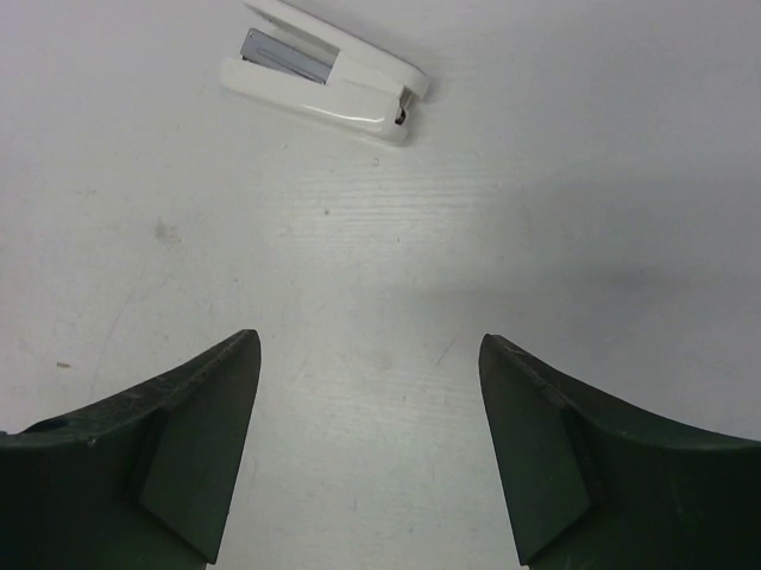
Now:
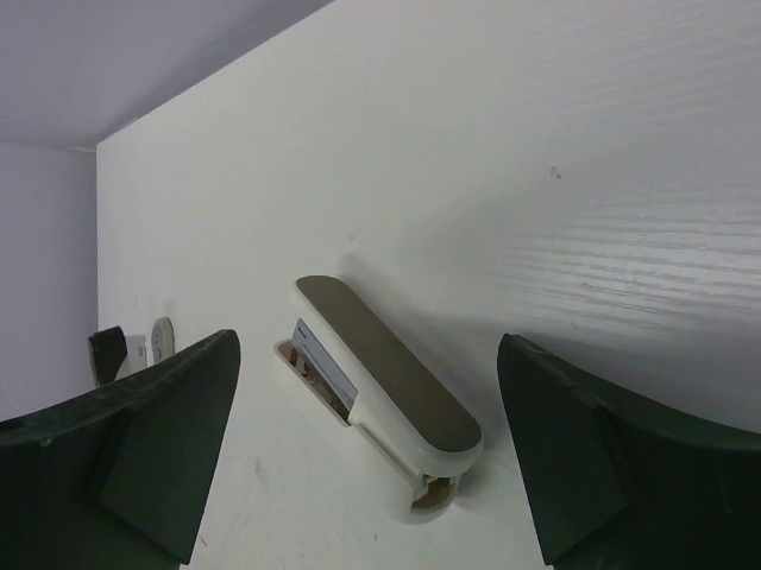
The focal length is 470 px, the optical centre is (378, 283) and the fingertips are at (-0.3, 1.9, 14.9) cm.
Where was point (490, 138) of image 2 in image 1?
out of view
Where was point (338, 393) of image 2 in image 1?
[306, 73]
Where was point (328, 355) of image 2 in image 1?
[295, 43]
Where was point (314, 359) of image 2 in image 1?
[273, 54]
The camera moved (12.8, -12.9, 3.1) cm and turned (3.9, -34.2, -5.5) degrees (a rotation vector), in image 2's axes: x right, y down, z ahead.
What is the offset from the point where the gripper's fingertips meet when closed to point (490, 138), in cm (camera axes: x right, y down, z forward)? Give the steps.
In image 1: out of view, so can't triangulate
Depth by eye ≈ 15.5 cm
Right of the camera = (x − centre x) × depth ÷ focal length = (490 − 378) × 15.5 ÷ 470 = 3.7 cm
Down from the camera = (y − centre y) × depth ÷ focal length = (138 − 283) × 15.5 ÷ 470 = -4.8 cm
Offset = (right, down, depth) − fingertips = (3.7, -4.8, 15.5) − (-0.3, 1.9, 14.9) = (4.0, -6.7, 0.6) cm
Is that point where the fingertips would close? no
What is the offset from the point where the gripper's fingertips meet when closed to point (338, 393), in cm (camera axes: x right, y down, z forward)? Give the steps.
In image 1: (306, 73)
Lens distortion: small
With the camera's turn undone = (306, 73) rotated by (-3.9, 34.2, 5.5) degrees = (622, 99)
Disparity in y = 99 − 393 = -294 px
Pixels from centre = 99 − 283 = -184 px
Depth = (focal length × move down − pixels from centre × move ahead) ÷ disparity = (470 × (-12.9) − (-184) × 3.1) ÷ (-294) = (-6063 − (-570.4)) ÷ (-294) = -5492.6 ÷ (-294) = 18.7 cm
Right of the camera = (x − centre x) × depth ÷ focal length = (338 − 378) × 18.7 ÷ 470 = -1.6 cm
Down from the camera = (y − centre y) × depth ÷ focal length = (393 − 283) × 18.7 ÷ 470 = 4.4 cm
Offset = (right, down, depth) − fingertips = (-1.6, 4.4, 18.7) − (-0.3, 1.9, 14.9) = (-1.3, 2.5, 3.8) cm
Is that point where the fingertips would close? no
